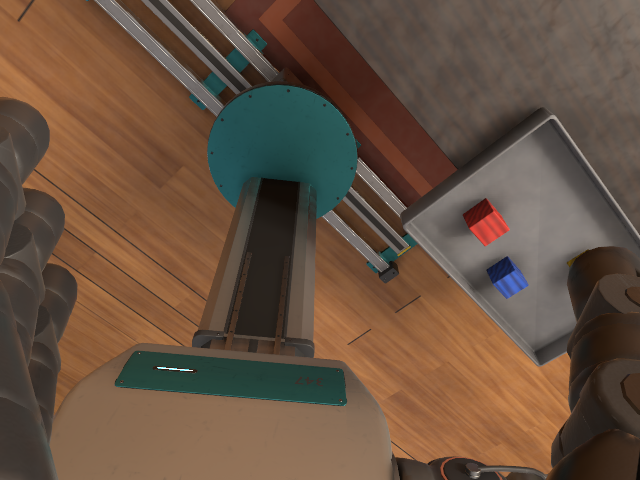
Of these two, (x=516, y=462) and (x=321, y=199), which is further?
(x=516, y=462)

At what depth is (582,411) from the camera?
3.50 inches

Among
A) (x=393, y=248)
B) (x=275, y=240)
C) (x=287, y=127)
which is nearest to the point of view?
(x=275, y=240)

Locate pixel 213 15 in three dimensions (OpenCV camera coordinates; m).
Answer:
(-0.306, -0.645, 1.478)

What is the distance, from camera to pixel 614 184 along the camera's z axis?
0.970m

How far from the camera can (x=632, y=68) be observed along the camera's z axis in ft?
2.819

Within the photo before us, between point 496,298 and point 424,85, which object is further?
point 496,298

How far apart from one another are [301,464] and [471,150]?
64.5 centimetres

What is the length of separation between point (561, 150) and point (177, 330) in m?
1.693

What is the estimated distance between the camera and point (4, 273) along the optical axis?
3.93 inches

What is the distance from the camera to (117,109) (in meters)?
1.664

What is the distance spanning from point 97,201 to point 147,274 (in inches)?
13.46

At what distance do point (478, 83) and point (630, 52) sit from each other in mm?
247

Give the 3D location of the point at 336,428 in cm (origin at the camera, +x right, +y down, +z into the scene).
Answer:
(1.8, 20.3, 55.3)

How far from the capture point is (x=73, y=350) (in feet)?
7.278

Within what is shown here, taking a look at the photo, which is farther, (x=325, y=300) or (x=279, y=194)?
(x=325, y=300)

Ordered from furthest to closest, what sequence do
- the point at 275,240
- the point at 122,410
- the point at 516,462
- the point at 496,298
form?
the point at 516,462
the point at 275,240
the point at 496,298
the point at 122,410

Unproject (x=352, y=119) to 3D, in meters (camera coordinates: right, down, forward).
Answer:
(0.105, -0.391, 1.666)

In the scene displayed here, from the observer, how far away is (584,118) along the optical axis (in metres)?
0.904

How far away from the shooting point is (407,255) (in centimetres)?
195.2

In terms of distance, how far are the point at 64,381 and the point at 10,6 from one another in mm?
1571

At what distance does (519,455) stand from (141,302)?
1972 millimetres

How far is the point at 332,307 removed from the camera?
2086 millimetres
